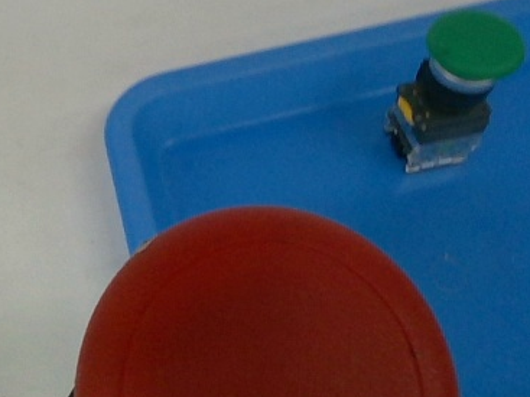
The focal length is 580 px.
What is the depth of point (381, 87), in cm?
32.6
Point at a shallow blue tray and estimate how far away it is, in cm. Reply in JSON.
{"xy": [513, 240], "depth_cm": 27.8}
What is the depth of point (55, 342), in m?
0.260
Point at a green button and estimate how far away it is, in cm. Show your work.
Pixel: (475, 45)
Edge pixels: (428, 45), (523, 45)
Span in the image = 523 − 428 = 95 px
Actual span ≈ 3.8 cm
Depth = focal length × actual span ÷ span in the image = 580 × 3.8 ÷ 95 = 23.2 cm
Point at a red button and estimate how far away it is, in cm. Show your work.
Pixel: (266, 367)
Edge pixels: (80, 358), (451, 358)
Span in the image = 451 − 80 = 371 px
Actual span ≈ 4.2 cm
Depth = focal length × actual span ÷ span in the image = 580 × 4.2 ÷ 371 = 6.6 cm
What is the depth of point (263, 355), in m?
0.062
